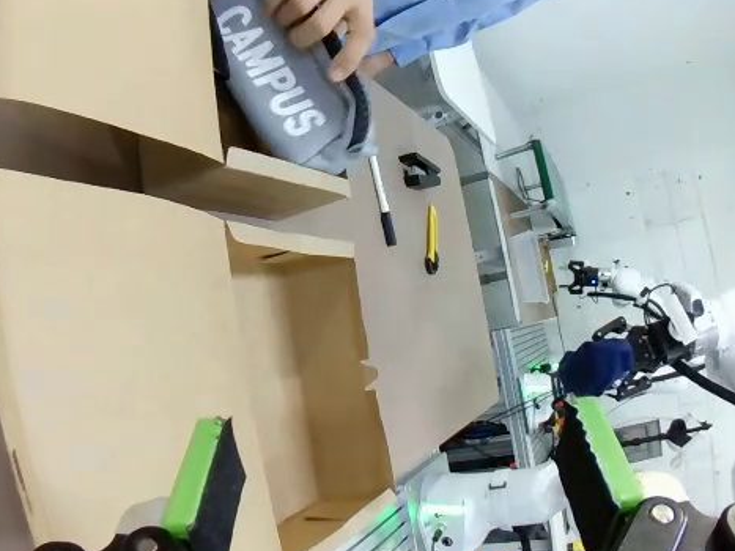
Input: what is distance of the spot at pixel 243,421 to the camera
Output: 33.7 centimetres.
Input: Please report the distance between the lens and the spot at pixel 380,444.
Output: 52.0 centimetres.
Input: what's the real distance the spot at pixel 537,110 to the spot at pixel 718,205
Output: 133.7 centimetres.
